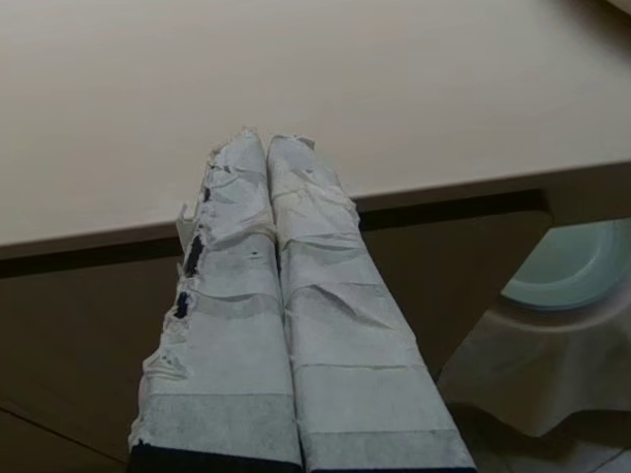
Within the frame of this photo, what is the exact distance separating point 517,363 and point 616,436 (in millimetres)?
533

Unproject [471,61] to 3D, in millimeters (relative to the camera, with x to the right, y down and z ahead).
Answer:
(73, -84, 334)

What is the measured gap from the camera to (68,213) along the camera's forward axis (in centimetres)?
30.0

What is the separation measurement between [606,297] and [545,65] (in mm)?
460

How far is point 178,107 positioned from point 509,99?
15.6cm

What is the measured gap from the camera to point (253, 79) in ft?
1.085

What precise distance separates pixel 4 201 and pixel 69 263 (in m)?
0.047

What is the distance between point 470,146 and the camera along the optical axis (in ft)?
1.033

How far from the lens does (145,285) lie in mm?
365

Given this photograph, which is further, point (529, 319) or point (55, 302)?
point (529, 319)

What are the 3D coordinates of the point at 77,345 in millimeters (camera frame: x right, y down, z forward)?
(-164, 76, 451)

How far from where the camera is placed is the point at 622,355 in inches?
29.24

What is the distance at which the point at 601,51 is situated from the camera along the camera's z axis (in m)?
0.336

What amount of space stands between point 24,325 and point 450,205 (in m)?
0.263

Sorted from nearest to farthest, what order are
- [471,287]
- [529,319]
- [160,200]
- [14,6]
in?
1. [160,200]
2. [14,6]
3. [471,287]
4. [529,319]

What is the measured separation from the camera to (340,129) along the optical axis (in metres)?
0.319

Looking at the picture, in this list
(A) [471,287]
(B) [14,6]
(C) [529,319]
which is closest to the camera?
(B) [14,6]

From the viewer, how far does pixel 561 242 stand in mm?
749

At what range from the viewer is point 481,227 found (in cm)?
34.8

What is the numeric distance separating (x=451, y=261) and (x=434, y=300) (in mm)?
67

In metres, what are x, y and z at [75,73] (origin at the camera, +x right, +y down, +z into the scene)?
(-0.125, -0.085, 0.334)

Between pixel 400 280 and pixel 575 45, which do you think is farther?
pixel 400 280

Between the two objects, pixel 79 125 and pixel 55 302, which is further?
pixel 55 302
